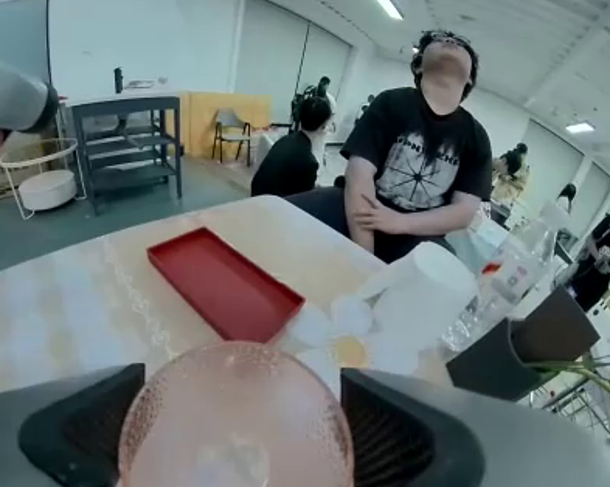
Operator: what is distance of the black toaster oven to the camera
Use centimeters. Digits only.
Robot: Not in the image.
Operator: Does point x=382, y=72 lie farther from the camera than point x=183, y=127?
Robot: Yes.
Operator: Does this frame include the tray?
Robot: Yes.
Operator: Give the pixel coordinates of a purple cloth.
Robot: Not in frame.
